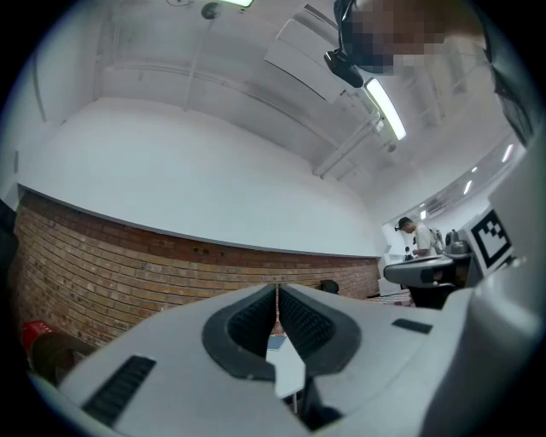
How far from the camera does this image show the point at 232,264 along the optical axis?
35.87 inches

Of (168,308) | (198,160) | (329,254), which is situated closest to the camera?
(168,308)

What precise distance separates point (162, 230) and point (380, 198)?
3673 mm

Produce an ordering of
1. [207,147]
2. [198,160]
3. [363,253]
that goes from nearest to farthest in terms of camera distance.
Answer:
[198,160]
[207,147]
[363,253]

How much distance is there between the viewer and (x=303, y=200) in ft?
4.85

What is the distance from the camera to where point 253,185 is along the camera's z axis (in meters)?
1.19

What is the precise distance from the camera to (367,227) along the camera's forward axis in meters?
2.22

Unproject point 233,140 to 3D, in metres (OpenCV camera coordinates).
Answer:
(-0.482, -0.952, 1.363)

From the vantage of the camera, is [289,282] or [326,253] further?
[326,253]

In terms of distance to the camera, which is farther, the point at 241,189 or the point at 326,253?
the point at 326,253

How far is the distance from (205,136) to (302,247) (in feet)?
5.10

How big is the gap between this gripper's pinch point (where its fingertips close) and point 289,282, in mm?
1091

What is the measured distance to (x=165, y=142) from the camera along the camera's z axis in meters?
0.90

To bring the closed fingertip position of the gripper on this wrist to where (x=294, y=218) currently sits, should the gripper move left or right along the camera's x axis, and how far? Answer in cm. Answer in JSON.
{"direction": "right", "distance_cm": 20.4}

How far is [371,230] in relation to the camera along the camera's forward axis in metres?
2.30

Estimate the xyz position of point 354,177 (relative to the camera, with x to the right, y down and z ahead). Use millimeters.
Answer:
(1746, -916, 2430)

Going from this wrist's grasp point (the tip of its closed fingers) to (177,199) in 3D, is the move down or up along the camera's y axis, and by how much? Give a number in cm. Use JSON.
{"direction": "up", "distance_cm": 19.5}

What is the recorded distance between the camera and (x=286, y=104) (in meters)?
1.45

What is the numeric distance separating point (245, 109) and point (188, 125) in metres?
0.77

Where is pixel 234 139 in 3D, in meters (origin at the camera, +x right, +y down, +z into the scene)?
(-0.477, -0.972, 1.376)

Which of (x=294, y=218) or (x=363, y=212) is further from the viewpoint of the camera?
(x=363, y=212)

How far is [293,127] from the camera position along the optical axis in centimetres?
164.3

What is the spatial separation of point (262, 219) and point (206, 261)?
1.754 ft

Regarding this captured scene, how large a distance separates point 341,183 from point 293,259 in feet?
6.92

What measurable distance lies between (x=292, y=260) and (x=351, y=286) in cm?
102.3

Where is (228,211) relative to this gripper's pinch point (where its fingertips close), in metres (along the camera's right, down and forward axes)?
(-0.350, -0.116, 0.828)

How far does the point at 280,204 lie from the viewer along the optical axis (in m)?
1.25
